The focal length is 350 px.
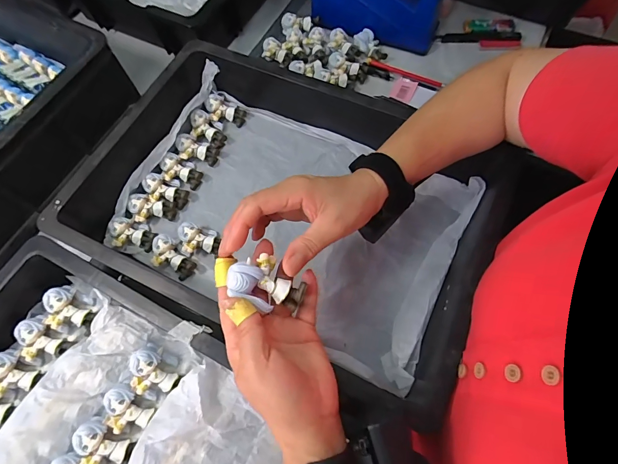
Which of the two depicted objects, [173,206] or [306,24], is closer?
[173,206]

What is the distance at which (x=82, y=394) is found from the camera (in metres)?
0.345

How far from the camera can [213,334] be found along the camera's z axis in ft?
1.062

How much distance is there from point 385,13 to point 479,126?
0.278 metres

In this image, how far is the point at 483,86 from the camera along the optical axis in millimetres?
332

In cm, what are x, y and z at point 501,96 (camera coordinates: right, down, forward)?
(17.9, -12.7, 32.8)

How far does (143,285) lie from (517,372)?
0.321 m

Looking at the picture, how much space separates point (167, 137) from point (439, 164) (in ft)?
1.135

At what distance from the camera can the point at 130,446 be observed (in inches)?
13.34

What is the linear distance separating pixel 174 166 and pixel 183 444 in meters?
0.330

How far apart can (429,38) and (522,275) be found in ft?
1.417

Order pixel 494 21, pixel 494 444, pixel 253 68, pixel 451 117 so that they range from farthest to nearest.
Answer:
pixel 494 21 → pixel 253 68 → pixel 451 117 → pixel 494 444

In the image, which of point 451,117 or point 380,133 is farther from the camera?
point 380,133

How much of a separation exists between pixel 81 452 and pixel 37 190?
0.319m

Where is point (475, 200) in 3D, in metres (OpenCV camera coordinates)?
(0.191, -0.036, 0.403)

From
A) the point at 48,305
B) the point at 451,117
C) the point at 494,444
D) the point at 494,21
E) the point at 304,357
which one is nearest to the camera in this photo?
the point at 494,444

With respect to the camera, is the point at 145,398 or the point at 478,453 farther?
the point at 145,398

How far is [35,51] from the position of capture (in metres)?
0.537

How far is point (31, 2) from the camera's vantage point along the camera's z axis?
2.124 ft

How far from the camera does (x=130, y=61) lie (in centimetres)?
59.7

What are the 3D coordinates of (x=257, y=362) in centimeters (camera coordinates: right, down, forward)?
(-3.5, 8.9, 24.0)

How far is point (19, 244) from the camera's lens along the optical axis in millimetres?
466

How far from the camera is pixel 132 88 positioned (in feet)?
1.723
